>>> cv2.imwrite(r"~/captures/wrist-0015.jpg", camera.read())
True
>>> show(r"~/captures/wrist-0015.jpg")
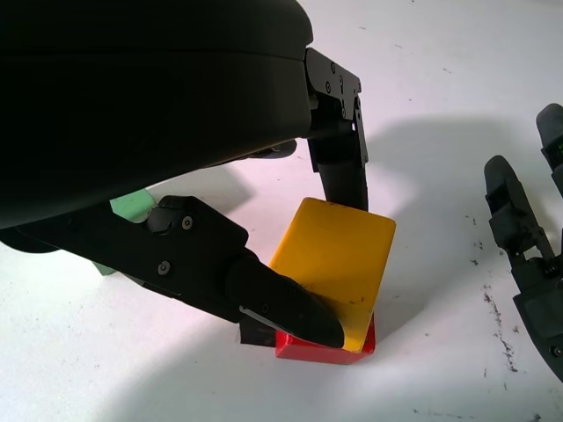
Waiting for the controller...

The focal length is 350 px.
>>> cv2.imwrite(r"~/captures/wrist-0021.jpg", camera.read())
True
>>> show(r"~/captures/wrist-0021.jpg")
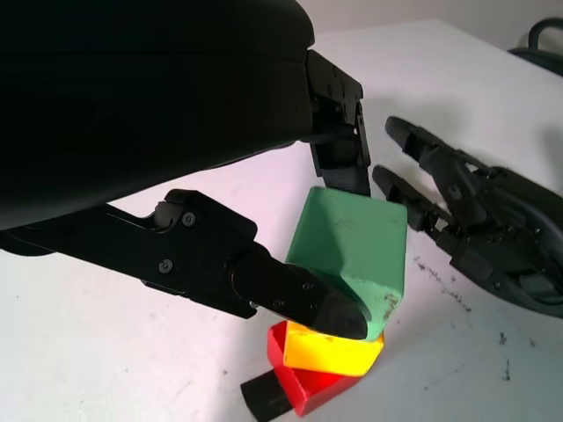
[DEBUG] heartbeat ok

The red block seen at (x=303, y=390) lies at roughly eight inches from the camera.
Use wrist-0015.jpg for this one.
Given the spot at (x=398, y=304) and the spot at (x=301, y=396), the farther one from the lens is the spot at (x=398, y=304).
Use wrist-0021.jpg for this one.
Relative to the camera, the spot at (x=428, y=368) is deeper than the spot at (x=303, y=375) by two inches.
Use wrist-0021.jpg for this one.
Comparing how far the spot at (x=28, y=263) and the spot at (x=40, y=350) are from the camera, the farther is the spot at (x=28, y=263).
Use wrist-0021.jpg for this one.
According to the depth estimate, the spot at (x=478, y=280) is nine inches from the camera.
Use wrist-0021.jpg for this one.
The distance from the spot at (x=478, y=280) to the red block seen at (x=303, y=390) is five inches.
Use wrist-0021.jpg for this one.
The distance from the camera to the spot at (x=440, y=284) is twelve inches.
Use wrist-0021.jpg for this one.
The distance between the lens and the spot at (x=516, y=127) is eighteen inches.
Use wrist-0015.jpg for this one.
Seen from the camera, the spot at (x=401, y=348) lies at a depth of nine inches.
